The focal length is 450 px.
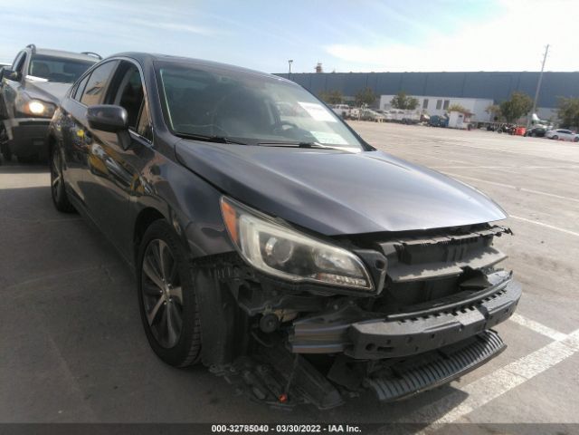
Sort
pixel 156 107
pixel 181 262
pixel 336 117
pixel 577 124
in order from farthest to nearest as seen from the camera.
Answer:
pixel 577 124, pixel 336 117, pixel 156 107, pixel 181 262

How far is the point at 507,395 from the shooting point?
2590 mm

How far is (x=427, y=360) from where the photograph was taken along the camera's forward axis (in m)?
2.11

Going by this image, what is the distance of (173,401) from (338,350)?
1.03m

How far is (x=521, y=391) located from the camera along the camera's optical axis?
2646 millimetres

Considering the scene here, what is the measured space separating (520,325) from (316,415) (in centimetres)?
207

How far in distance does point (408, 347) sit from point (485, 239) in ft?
2.94

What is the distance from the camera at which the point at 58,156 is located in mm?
4914

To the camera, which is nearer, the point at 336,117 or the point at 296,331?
the point at 296,331

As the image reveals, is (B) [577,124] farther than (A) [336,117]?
Yes

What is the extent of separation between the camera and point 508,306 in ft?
7.51

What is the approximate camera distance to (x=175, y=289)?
2.41 meters

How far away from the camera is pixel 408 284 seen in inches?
79.5

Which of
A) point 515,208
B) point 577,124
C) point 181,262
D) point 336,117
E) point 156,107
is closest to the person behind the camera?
point 181,262

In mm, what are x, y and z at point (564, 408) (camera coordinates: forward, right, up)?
(2537, 1563, -1080)

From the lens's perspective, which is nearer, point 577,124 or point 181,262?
point 181,262

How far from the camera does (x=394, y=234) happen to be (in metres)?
2.02

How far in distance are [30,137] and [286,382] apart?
6880 millimetres

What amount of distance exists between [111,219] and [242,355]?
171 cm

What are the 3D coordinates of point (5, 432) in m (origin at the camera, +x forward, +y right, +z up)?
(2.02, -1.28, -0.97)

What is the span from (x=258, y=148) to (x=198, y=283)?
103cm

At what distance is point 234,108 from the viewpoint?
3.18 m

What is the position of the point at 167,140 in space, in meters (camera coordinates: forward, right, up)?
(2.58, -0.70, 0.44)
